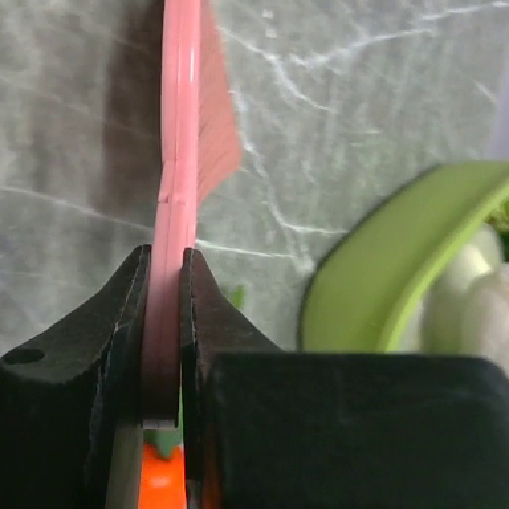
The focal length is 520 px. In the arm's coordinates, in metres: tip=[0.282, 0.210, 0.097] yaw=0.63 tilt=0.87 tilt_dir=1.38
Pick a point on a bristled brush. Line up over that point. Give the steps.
Bristled brush: at (194, 55)
Where the gripper would land: (33, 191)
Offset right in the image: about 0.022 m
Offset up in the image: about 0.056 m
Image right, in the arm's axes = (cos(yaw), sin(yaw)) = (cos(0.63), sin(0.63)) = (0.808, 0.589)
Image up, in the arm's axes = (-sin(yaw), cos(yaw)) = (-0.589, 0.808)
Move = offset right * image right + offset up * image up = 0.022 * (0.808, 0.589) + 0.056 * (-0.589, 0.808) = (-0.015, 0.058) m
Goal = tip + move = (0.282, 0.210) + (-0.015, 0.058) = (0.267, 0.268) m
Distance to move = sqrt((-0.015)^2 + 0.058^2) = 0.060 m
Already lined up (within 0.02 m)? 0.060 >= 0.02, so no
